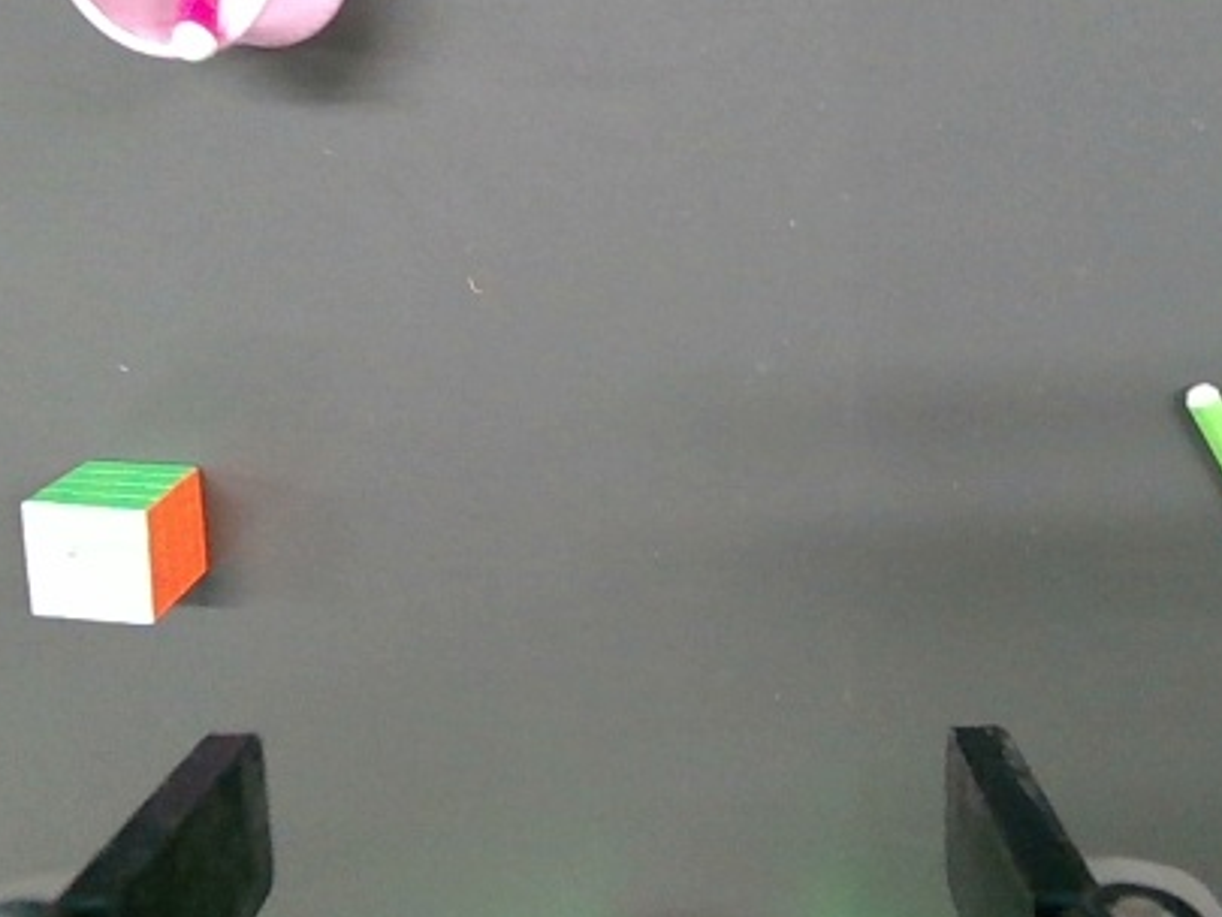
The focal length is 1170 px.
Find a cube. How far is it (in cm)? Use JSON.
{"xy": [116, 535], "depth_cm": 54.5}
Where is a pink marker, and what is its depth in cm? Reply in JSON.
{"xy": [197, 28], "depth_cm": 43.1}
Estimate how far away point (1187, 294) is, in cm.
55.1
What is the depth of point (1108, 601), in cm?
59.2
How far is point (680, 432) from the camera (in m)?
0.581
